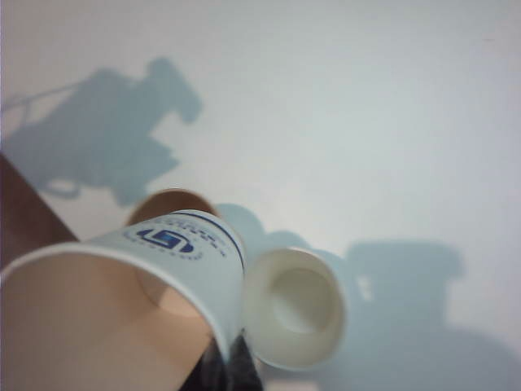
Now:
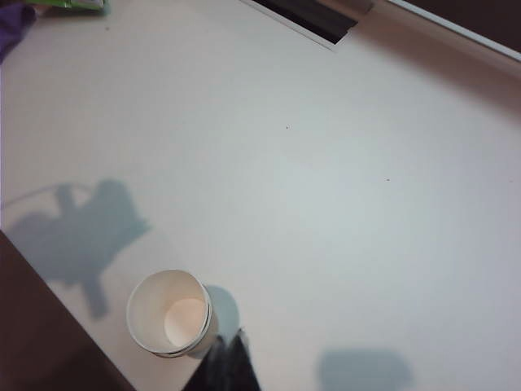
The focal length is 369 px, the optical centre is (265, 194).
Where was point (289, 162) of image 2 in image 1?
[337, 22]
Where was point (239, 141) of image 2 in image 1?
out of view
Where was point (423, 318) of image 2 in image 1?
out of view
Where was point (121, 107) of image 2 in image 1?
out of view
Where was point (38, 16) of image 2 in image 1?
out of view
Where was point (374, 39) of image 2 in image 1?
out of view
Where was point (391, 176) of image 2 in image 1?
[494, 31]
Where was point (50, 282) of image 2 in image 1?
[43, 198]
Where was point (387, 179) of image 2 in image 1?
[488, 36]
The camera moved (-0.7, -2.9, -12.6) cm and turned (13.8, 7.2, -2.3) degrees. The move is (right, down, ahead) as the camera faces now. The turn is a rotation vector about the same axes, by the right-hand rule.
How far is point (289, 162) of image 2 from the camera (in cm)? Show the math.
Match in image 1: (337, 22)
Lens distortion: small
Without the rotation = (337, 22) rotated by (-13.8, -7.2, 2.3) degrees = (291, 125)
Shift in y = 125 - 162 = -37 px
Pixels from centre = 125 - 194 = -69 px
Depth = (focal length * move down - pixels from centre * move ahead) / shift = (369 * (-2.9) - (-69) * (-12.6)) / (-37) = (-1070.1 - 869.4) / (-37) = -1939.5 / (-37) = 52.4 cm
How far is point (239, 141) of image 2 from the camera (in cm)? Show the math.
Match in image 1: out of view, so can't triangulate
Depth by eye ≈ 55.5 cm
